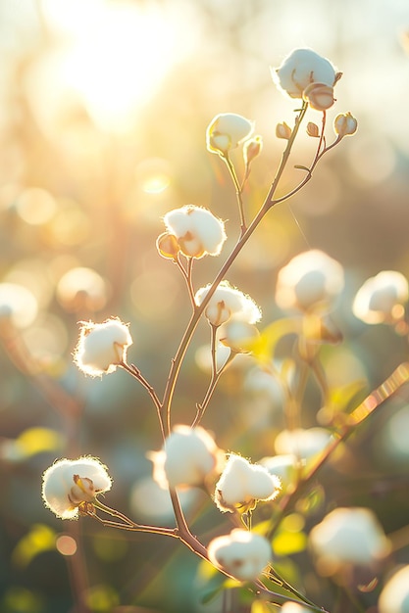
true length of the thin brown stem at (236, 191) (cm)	6
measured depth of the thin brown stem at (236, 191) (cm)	84
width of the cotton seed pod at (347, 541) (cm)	4
